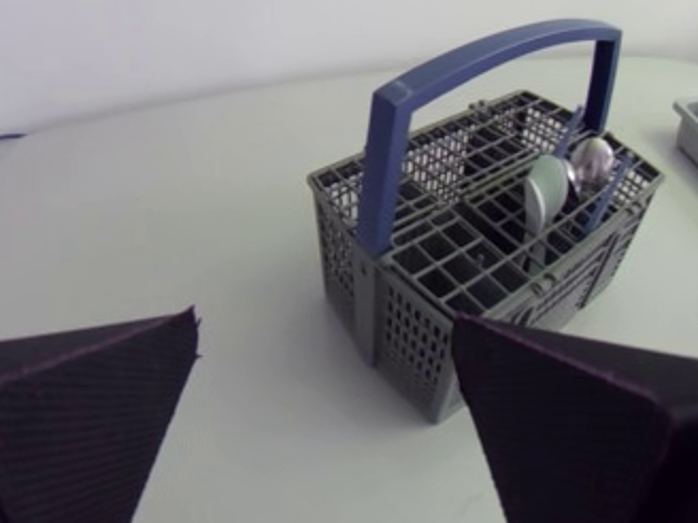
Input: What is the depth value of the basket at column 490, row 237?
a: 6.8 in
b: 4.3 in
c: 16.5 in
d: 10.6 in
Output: d
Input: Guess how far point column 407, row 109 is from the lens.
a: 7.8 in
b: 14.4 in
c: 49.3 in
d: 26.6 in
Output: a
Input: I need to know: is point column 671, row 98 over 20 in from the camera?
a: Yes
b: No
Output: a
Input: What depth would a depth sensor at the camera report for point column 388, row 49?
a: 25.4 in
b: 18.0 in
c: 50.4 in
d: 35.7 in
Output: a
